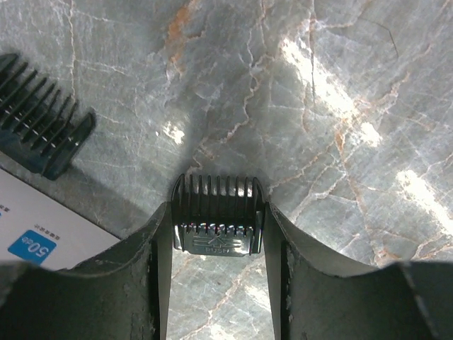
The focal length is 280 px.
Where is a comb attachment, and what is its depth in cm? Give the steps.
Location: (216, 219)
Edge pixels: (215, 255), (219, 175)
Apparent span = √((219 - 215)² + (255 - 175)²) = 80 px
Actual span ≈ 4.5 cm
Depth = focal length · actual span / apparent span = 280 · 4.5 / 80 = 15.8 cm
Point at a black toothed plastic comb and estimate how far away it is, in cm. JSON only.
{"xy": [42, 134], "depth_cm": 13.0}
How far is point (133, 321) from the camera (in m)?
0.068
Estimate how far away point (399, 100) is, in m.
0.121
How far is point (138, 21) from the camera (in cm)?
11.3
